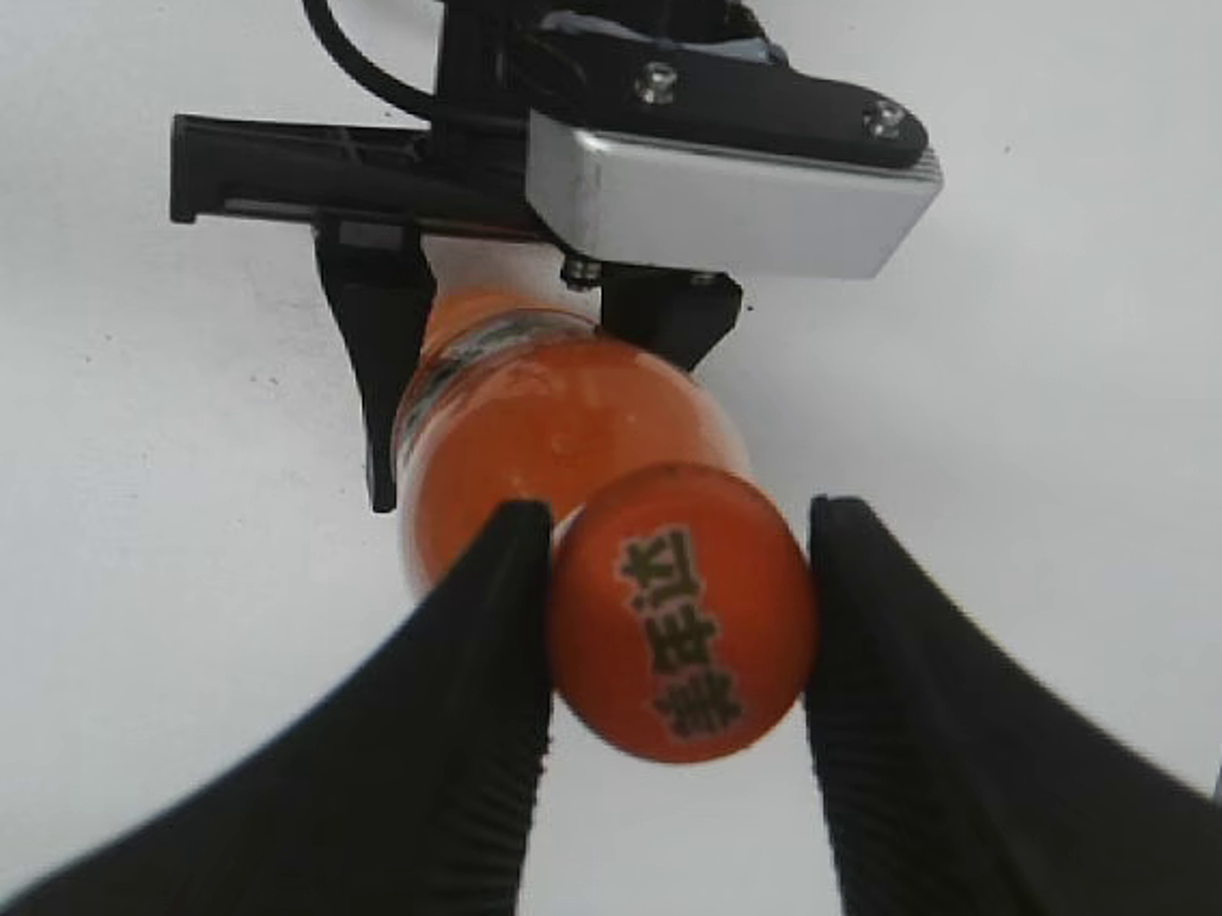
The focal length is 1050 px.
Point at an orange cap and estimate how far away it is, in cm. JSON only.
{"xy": [682, 587], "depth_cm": 10.4}
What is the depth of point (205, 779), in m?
0.331
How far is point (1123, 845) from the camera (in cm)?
6.1
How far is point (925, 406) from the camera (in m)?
0.391
